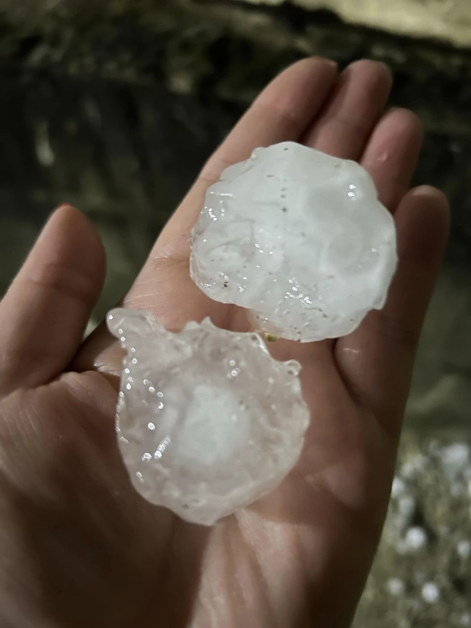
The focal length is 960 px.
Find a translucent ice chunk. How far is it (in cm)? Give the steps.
Location: (205, 415)
Opposite edges: (124, 309), (264, 494)
Size in the image = √((264 - 124)² + (494 - 309)²) = 232 px
True size ≈ 6.0 cm
Depth = focal length · true size / size in the image = 960 · 6.0 / 232 = 24.8 cm
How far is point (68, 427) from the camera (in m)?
0.255
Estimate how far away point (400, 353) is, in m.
0.294
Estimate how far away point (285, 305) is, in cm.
25.8
